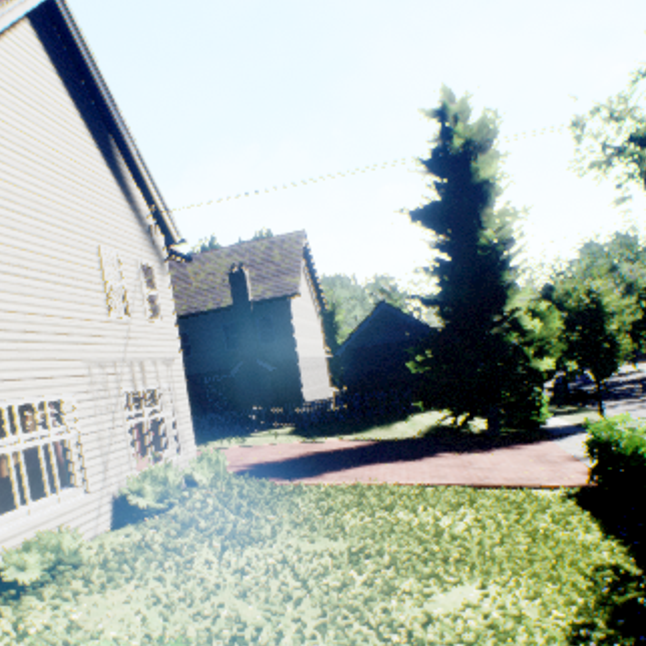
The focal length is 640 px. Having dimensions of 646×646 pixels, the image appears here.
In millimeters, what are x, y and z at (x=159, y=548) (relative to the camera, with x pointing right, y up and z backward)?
(-2843, -3928, -10503)

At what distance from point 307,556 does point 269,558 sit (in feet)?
2.27

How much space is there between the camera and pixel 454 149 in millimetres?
28376

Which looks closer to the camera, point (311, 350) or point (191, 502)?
point (191, 502)

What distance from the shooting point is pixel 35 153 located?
1239cm

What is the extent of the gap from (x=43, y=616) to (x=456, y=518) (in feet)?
28.2

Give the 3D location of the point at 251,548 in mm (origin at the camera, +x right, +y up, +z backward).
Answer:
(-1267, -4034, -10952)

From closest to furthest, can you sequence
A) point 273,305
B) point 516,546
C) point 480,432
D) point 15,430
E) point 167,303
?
1. point 15,430
2. point 516,546
3. point 167,303
4. point 480,432
5. point 273,305

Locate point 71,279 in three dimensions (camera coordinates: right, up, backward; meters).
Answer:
(-5.13, 0.86, -12.78)

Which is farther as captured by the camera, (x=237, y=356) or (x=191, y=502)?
(x=237, y=356)

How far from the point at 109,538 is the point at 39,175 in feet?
23.4

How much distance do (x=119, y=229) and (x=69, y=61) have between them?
369cm

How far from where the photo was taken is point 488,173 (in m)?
27.5

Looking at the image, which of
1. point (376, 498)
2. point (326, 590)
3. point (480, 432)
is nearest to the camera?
point (326, 590)

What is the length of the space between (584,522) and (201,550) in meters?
7.88

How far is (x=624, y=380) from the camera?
51.1m

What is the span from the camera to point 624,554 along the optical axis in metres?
11.1

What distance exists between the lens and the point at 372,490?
649 inches

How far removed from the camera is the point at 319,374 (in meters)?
42.3

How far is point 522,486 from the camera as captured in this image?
57.0 feet

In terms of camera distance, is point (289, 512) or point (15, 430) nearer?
point (15, 430)

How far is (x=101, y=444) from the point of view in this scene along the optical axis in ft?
41.5

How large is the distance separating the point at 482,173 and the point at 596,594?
68.0 ft
